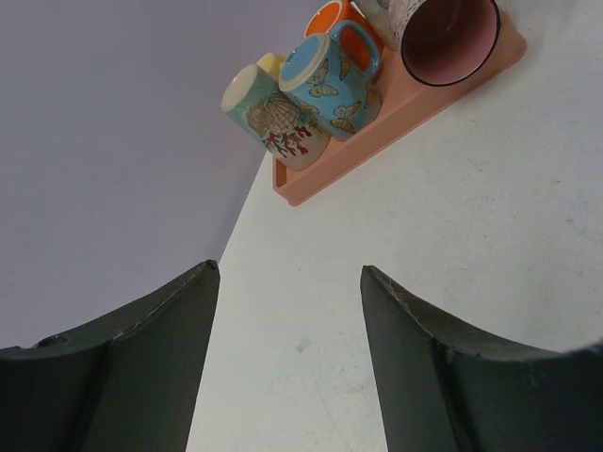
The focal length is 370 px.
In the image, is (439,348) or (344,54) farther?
(344,54)

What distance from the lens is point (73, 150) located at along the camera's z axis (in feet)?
1.631

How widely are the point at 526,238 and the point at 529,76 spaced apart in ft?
0.571

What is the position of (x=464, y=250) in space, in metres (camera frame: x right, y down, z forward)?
(0.152, 0.019, 0.341)

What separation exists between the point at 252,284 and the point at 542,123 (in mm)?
405

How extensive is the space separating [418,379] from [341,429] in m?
0.322

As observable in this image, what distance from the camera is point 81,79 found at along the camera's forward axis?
1.623ft

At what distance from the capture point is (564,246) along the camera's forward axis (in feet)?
0.934

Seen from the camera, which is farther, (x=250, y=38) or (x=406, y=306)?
(x=250, y=38)

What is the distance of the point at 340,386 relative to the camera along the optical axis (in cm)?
37.5

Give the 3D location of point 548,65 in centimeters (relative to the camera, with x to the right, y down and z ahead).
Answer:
(24.1, -16.0, 35.4)

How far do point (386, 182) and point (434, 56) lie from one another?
142 mm

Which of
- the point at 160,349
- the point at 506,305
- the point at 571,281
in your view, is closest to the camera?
the point at 160,349

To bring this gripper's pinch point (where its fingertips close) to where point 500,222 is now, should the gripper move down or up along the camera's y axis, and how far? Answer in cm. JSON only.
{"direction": "up", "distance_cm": 2.4}

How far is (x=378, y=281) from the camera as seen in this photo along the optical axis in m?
0.120

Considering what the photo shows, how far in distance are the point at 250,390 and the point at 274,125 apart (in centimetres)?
34.1

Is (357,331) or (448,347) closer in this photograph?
(448,347)

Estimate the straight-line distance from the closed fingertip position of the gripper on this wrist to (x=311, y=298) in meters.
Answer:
0.312

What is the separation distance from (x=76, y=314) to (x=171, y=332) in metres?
0.515

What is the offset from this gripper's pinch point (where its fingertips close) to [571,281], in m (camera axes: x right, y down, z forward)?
(0.207, 0.021, 0.123)

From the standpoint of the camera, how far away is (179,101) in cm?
58.6

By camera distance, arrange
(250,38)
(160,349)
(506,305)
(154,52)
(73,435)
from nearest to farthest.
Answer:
(73,435) → (160,349) → (506,305) → (154,52) → (250,38)

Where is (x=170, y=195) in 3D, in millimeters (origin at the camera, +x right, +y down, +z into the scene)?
(-207, -56, 592)

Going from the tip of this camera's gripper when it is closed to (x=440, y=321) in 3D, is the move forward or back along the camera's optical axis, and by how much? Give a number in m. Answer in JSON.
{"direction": "back", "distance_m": 0.062}

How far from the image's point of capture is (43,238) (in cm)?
48.5

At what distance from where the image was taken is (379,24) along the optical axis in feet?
1.555

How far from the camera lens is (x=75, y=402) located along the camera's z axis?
5.9cm
